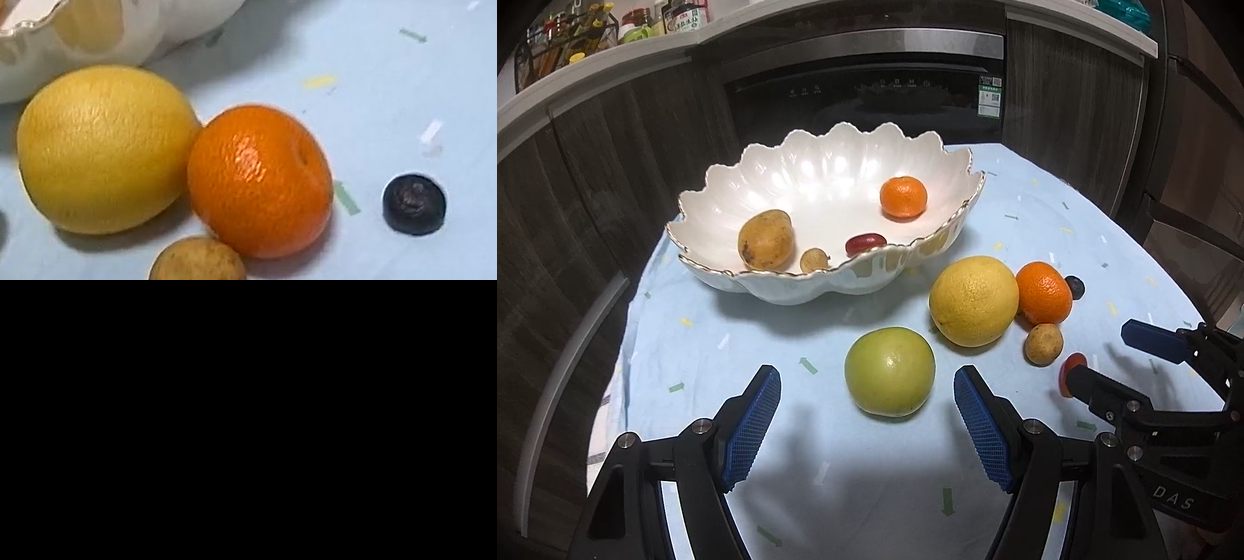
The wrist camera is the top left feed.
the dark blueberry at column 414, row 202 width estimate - 2cm
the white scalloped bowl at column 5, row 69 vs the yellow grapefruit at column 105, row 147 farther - the white scalloped bowl
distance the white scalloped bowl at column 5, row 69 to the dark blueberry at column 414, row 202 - 15cm
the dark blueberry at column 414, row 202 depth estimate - 17cm
